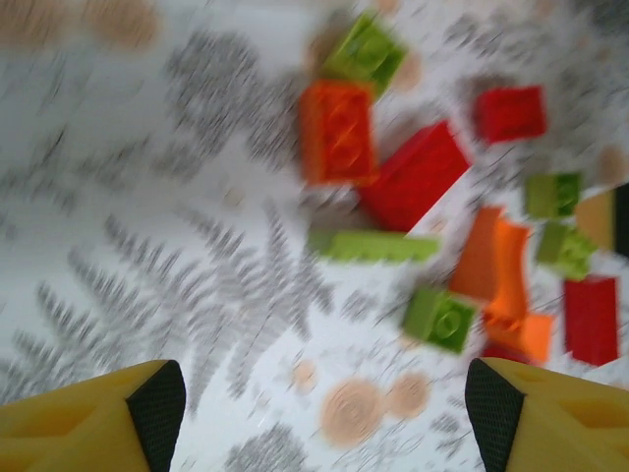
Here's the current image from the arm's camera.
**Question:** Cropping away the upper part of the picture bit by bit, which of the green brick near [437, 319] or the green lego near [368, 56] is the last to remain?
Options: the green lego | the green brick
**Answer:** the green brick

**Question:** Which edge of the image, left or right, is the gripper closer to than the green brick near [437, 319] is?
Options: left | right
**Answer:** left

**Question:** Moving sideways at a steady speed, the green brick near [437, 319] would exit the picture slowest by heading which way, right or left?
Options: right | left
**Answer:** left

